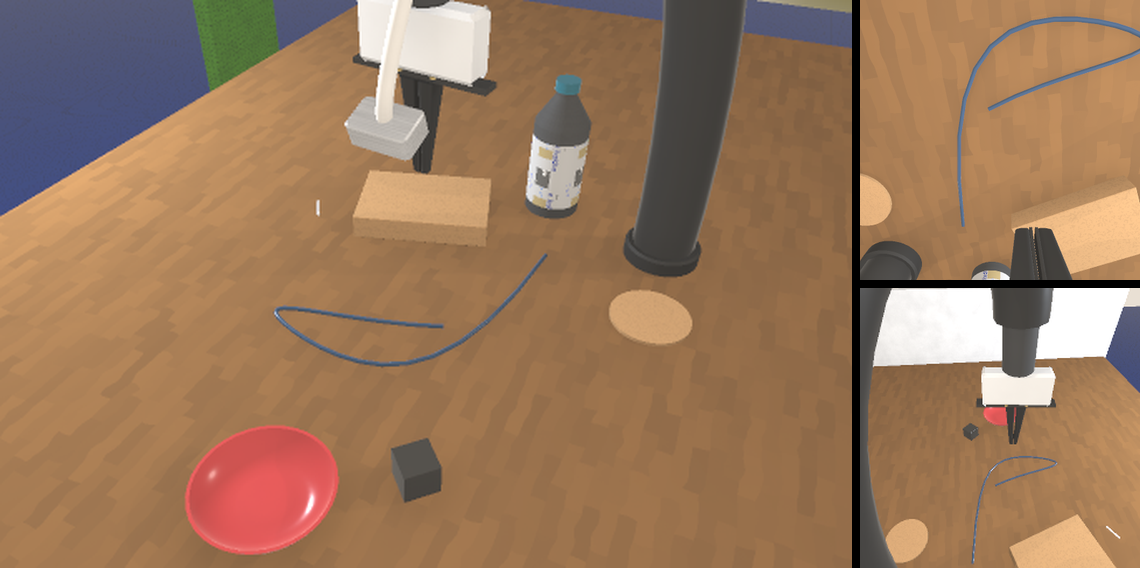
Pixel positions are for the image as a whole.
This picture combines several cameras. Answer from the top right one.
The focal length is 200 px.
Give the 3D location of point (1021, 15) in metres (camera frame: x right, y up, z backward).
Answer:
(0.021, 0.128, -0.208)

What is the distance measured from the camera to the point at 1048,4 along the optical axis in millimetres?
203

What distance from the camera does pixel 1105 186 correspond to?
0.266m

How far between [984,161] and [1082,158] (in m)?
0.128

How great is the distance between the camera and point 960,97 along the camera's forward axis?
0.795 feet

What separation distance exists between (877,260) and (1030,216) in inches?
9.14

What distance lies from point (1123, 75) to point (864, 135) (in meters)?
0.319

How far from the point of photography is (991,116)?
24.9 cm

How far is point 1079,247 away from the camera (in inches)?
11.04

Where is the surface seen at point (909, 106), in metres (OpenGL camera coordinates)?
(-0.107, 0.040, -0.249)

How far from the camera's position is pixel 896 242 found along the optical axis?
1.082 feet

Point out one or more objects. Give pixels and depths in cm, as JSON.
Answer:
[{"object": "box", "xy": [1092, 224], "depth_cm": 26.5}]

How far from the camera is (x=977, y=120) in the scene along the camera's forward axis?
0.252 meters

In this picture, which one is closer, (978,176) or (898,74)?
(898,74)

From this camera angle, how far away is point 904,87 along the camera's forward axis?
0.241 m

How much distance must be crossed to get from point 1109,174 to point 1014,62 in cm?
19.4
